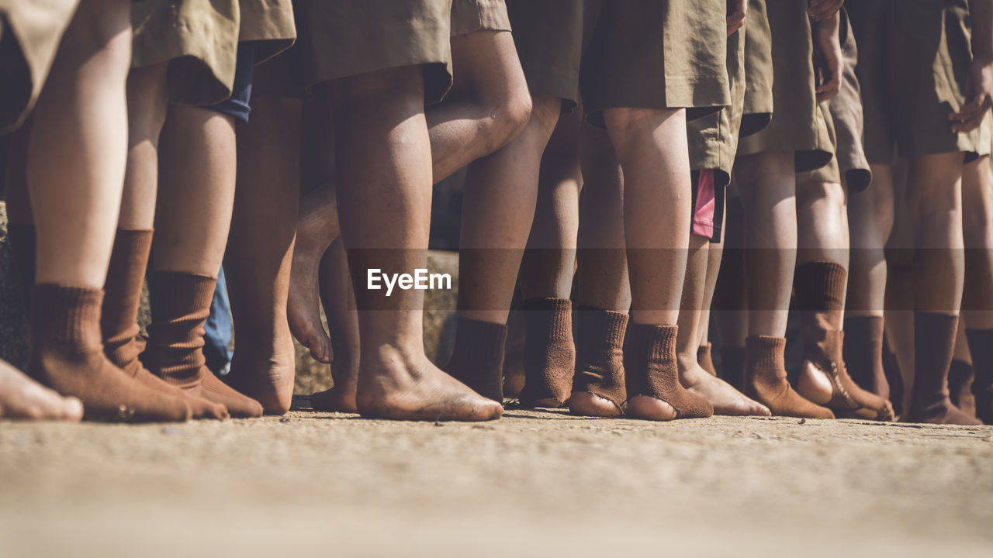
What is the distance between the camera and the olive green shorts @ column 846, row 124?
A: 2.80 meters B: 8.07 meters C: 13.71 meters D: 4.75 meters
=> A
